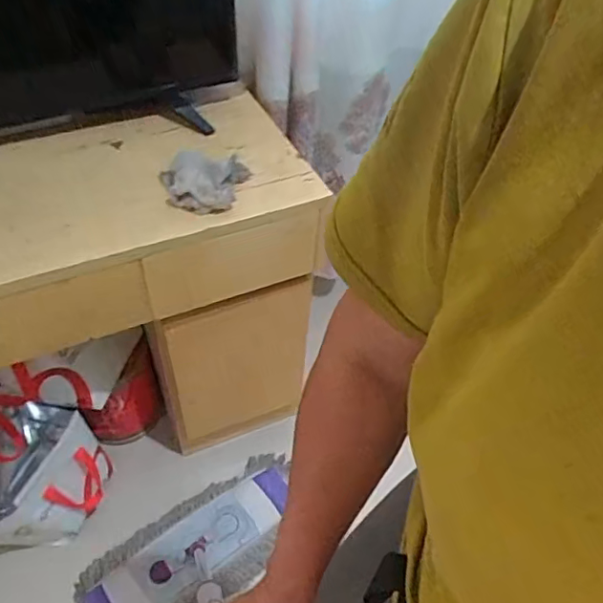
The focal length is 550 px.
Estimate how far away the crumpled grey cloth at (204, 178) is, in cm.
90.6
